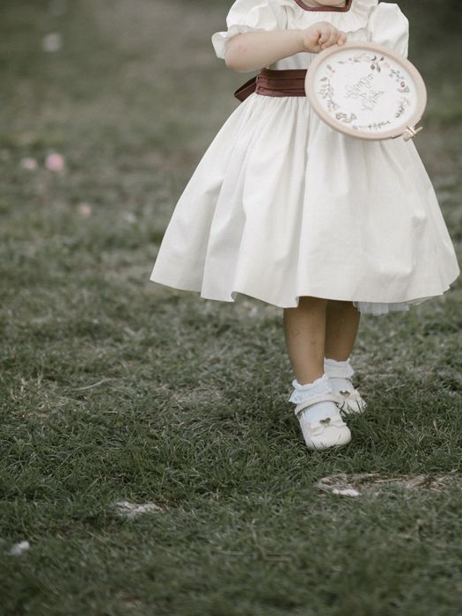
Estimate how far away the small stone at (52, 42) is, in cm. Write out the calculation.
Endpoints: (52, 32), (52, 53)
Physical size ~ 22.3 cm
Apparent size = 53 - 32 = 21 px
Focal length ~ 870 px
Distance from the camera = focal length * physical size / apparent size = 870 * 22.3 / 21 = 923.9 cm
